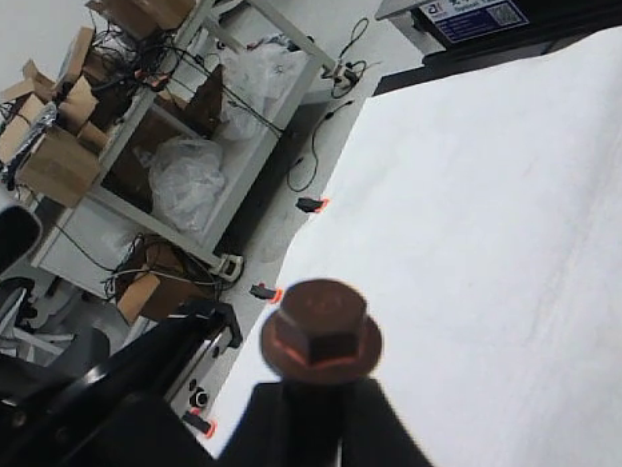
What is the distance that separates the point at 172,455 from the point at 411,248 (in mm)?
506

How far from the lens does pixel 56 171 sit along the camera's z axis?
215.3 cm

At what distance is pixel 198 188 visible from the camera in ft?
8.54

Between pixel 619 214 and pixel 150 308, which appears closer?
pixel 619 214

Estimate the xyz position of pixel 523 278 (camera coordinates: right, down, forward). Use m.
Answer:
(0.167, 0.035, 0.516)

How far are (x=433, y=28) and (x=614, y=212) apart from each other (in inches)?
16.99

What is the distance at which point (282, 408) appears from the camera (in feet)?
0.34

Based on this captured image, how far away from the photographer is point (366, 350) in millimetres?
102

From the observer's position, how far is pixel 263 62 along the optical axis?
2719mm

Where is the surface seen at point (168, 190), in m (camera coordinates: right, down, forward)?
(-0.570, -0.174, 2.640)

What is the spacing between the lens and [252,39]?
3478mm

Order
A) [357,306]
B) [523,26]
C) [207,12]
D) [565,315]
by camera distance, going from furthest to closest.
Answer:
[207,12] > [523,26] > [565,315] > [357,306]

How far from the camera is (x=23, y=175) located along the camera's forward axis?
211.5cm

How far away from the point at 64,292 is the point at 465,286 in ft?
9.96

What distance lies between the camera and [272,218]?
2588mm

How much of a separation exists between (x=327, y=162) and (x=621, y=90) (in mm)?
1958

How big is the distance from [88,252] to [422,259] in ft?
7.47

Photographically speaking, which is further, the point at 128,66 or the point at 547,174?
the point at 128,66

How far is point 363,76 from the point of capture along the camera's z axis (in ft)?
8.54

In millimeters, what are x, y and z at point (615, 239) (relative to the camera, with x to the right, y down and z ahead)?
(218, 4, 471)

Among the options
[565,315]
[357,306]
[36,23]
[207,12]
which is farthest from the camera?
[36,23]

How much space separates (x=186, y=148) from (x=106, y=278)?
24.57 inches

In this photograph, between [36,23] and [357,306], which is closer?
[357,306]
